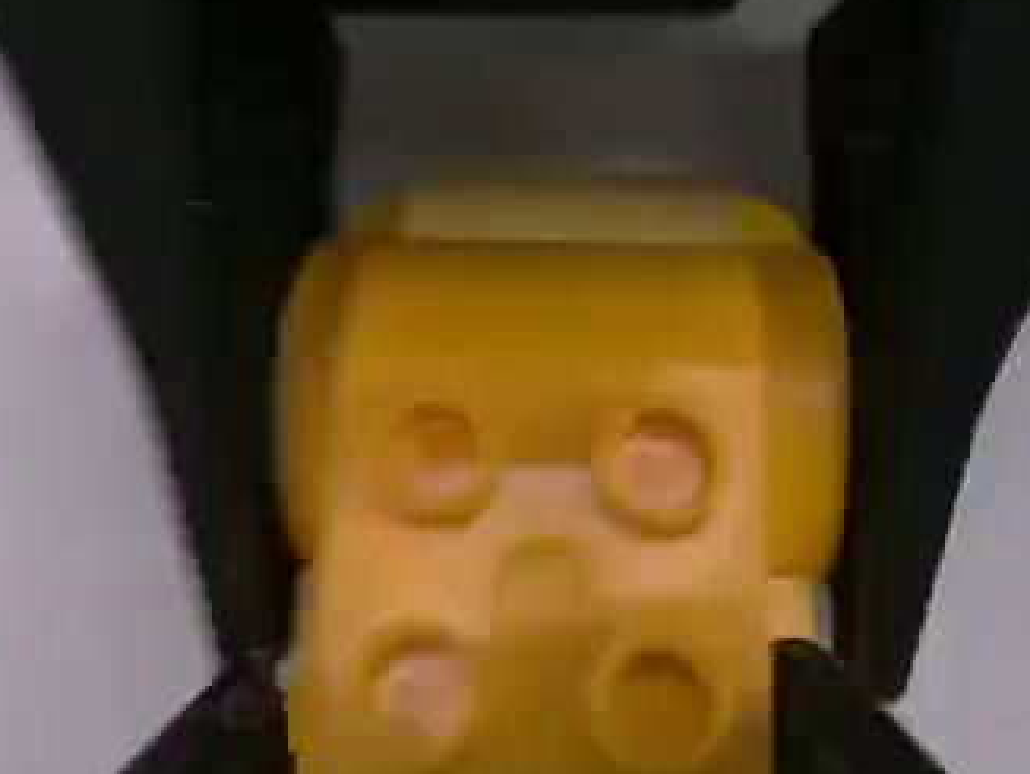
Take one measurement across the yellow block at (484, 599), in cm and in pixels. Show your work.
Physical size: about 4.0 cm
Edge pixels: (302, 598), (814, 603)
Size in the image = sqrt((814 - 302)^2 + (603 - 598)^2) = 512 px
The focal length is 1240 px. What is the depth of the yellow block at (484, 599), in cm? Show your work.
Distance = focal length * physical size / size in the image = 1240 * 4.0 / 512 = 9.7 cm
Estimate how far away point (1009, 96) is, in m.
0.095
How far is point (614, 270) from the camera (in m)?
0.101
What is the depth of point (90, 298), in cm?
15.7
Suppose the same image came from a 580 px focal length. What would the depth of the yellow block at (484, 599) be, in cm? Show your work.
Distance = focal length * physical size / size in the image = 580 * 4.0 / 512 = 4.5 cm
